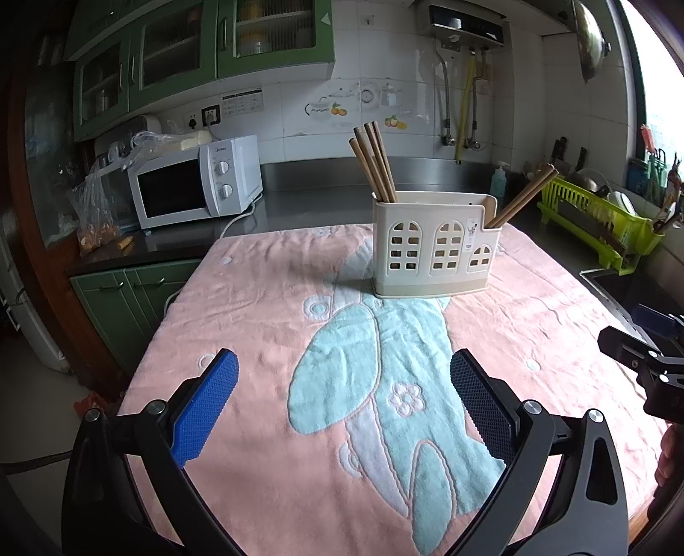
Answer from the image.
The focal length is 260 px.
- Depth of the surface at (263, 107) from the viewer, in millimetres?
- about 896 millimetres
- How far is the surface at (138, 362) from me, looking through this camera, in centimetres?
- about 84.6 centimetres
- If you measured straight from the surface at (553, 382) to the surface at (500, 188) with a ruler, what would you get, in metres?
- about 0.998 metres
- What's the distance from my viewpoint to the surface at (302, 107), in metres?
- about 0.919 metres
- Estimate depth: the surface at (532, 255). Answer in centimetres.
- about 49.0 centimetres
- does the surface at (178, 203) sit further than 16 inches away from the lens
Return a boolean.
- true
